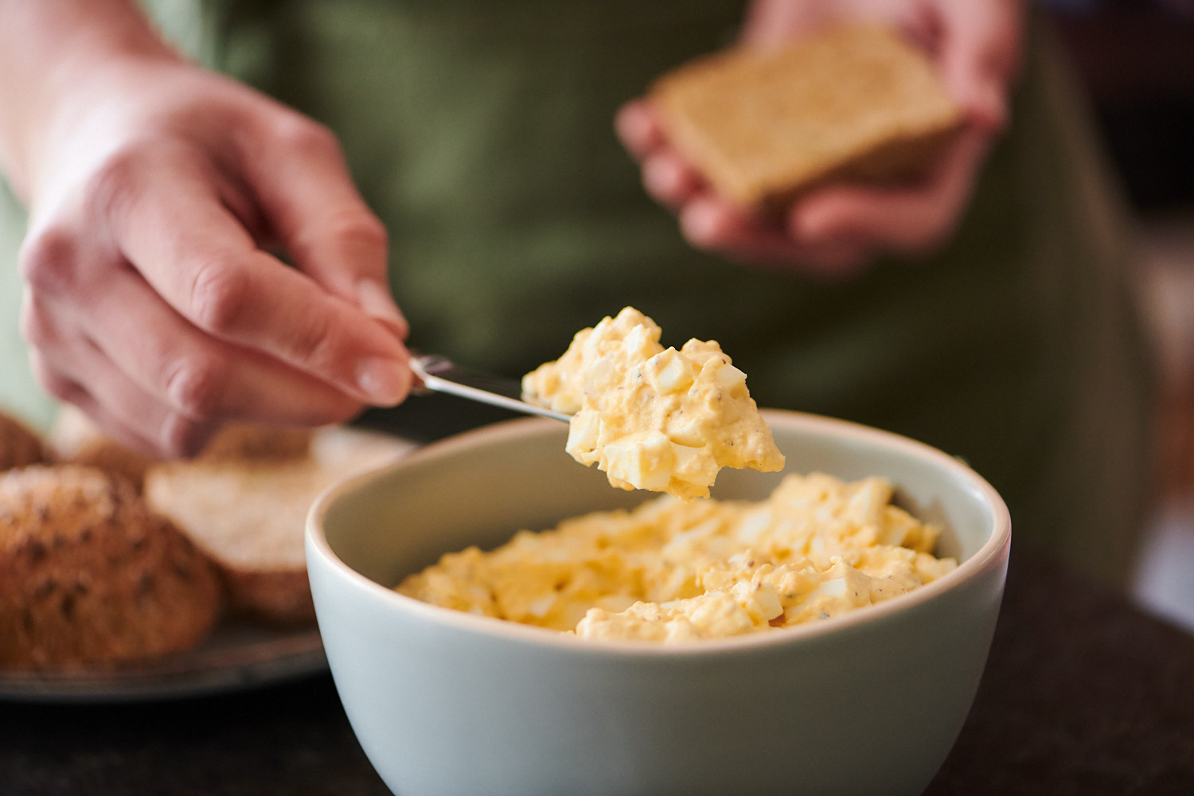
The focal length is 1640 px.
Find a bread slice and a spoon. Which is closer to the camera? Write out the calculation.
Bread slice: pixel (807, 114), depth ≈ 65.5 cm
Spoon: pixel (475, 386), depth ≈ 35.0 cm
Comparison: 35.0 < 65.5
Answer: spoon
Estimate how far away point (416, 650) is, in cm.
28.5
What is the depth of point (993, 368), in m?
0.679
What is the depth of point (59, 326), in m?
0.399
